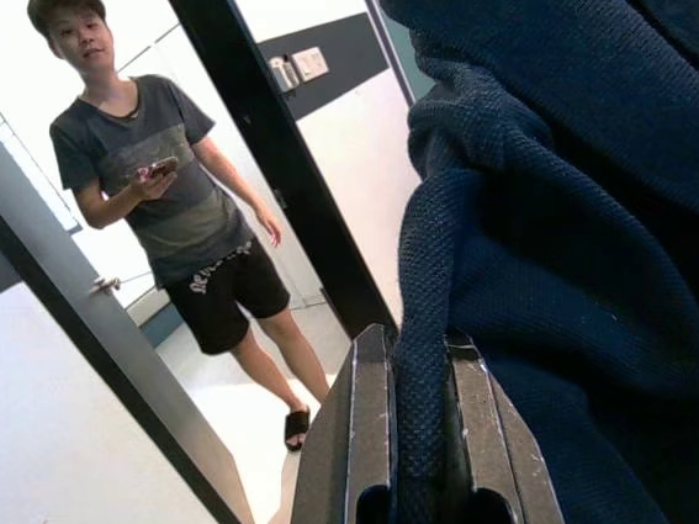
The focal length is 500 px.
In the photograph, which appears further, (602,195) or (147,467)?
(147,467)

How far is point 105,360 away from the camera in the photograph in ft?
2.641

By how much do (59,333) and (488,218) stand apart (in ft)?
2.705

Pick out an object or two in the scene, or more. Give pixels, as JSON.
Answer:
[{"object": "person", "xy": [173, 189]}]

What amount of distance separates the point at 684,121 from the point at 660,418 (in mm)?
60

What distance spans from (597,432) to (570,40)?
3.04 inches

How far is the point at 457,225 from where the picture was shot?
0.292 feet

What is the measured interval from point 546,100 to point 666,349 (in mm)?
55

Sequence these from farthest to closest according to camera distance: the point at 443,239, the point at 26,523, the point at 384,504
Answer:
the point at 26,523
the point at 443,239
the point at 384,504

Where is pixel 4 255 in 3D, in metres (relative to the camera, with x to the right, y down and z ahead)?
(-0.509, -0.009, 0.752)

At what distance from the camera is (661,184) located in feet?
0.304

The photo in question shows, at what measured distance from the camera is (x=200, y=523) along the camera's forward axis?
830 mm

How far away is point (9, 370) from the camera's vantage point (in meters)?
0.706

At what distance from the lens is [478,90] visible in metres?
0.095

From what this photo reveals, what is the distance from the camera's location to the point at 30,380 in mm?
720

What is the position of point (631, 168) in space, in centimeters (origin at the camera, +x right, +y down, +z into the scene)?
(5.4, -1.8, 9.4)

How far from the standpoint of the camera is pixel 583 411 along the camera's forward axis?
97mm

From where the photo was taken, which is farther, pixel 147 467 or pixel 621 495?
pixel 147 467
